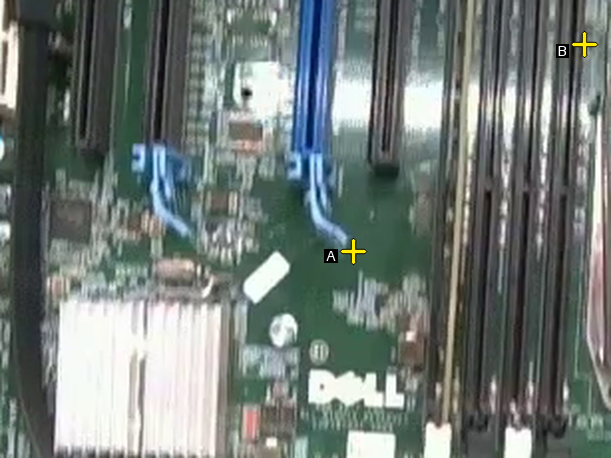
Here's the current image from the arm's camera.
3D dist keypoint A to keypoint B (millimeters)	85
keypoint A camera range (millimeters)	218
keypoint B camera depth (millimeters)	216
